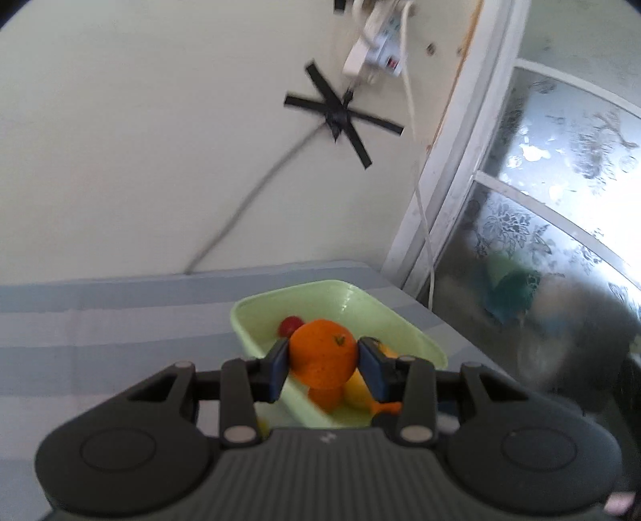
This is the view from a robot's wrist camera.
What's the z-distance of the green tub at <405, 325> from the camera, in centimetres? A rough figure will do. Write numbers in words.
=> Thirty-two centimetres.
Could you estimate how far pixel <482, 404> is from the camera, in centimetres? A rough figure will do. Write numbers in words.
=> Seven centimetres.
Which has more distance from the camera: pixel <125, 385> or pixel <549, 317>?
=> Pixel <549, 317>.
